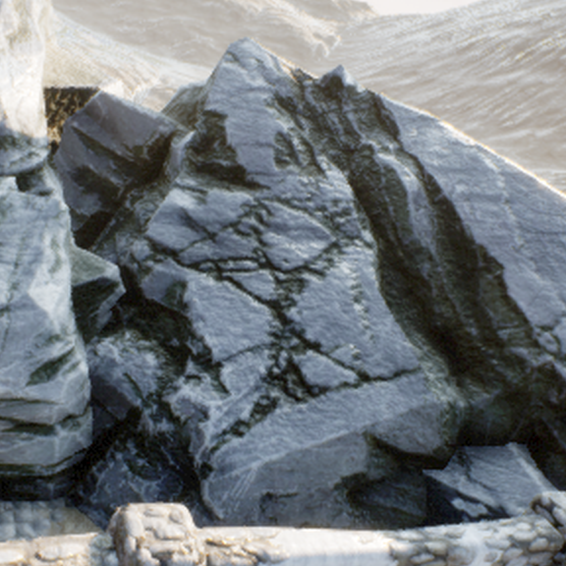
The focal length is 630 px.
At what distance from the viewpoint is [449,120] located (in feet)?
257

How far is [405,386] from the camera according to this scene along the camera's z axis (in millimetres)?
9911

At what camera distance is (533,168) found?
65.0 metres

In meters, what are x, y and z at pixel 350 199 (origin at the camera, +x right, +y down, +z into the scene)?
(1.37, -1.71, 12.72)

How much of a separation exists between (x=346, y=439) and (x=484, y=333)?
3.96 metres

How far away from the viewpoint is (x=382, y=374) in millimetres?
9956

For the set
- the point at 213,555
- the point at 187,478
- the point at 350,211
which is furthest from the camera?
the point at 350,211

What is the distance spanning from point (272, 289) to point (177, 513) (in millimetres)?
5439

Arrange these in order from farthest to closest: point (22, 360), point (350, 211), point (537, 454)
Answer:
point (350, 211) > point (537, 454) > point (22, 360)

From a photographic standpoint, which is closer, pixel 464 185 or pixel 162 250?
pixel 162 250

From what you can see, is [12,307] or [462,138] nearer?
[12,307]

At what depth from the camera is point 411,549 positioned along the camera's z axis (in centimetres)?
708

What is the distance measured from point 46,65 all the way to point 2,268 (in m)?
10.1

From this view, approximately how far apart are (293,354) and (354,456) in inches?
70.4

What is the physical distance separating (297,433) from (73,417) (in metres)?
3.29

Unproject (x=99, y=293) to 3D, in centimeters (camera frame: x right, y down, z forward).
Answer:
(-328, 18, 1119)

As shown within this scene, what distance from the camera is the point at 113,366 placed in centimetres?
987

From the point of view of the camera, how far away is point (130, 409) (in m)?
9.68

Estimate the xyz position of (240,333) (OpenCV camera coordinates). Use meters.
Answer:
(-0.68, 0.78, 10.03)

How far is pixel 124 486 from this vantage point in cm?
945

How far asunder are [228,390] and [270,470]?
4.29ft

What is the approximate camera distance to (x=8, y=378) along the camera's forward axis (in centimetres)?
826
